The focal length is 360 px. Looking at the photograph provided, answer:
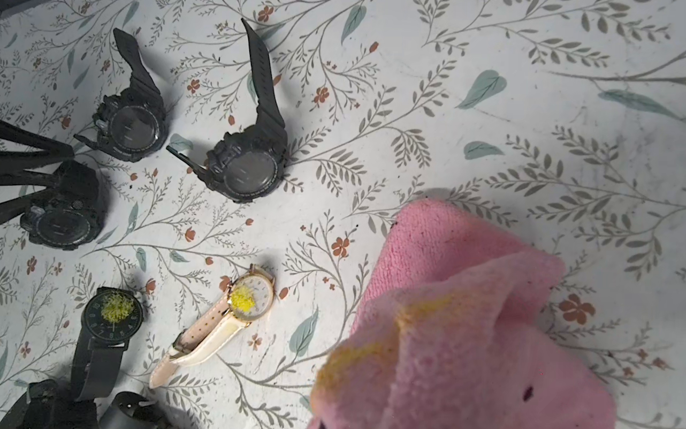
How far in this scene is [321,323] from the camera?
236 millimetres

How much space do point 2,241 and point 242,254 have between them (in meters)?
0.332

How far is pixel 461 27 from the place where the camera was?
0.832 feet

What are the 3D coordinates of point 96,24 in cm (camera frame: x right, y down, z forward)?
(-29.5, -21.1, 44.9)

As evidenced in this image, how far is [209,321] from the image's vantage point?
0.252m

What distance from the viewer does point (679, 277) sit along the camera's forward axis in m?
0.170

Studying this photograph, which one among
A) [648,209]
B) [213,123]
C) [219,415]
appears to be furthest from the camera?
[213,123]

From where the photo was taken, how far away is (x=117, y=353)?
273 millimetres

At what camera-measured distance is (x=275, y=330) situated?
24.8 centimetres

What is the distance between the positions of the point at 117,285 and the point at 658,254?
387mm

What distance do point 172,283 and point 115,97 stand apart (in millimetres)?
151

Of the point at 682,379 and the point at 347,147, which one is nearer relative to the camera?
the point at 682,379

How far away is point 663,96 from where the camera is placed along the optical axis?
0.193 metres

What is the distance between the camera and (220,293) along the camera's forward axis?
0.274 metres

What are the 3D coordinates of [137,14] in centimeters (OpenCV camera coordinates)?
(-23.0, -20.7, 41.9)

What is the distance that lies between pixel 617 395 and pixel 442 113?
0.175 metres

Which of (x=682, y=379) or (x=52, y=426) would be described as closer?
(x=682, y=379)

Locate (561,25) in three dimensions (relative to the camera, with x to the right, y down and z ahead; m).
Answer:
(0.136, -0.109, 0.226)

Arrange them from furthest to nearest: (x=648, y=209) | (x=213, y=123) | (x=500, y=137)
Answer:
(x=213, y=123), (x=500, y=137), (x=648, y=209)

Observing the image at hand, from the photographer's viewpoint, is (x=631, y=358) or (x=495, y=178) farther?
(x=495, y=178)

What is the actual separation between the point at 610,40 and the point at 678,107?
52mm

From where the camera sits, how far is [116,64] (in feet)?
1.347

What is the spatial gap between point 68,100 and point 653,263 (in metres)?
0.556
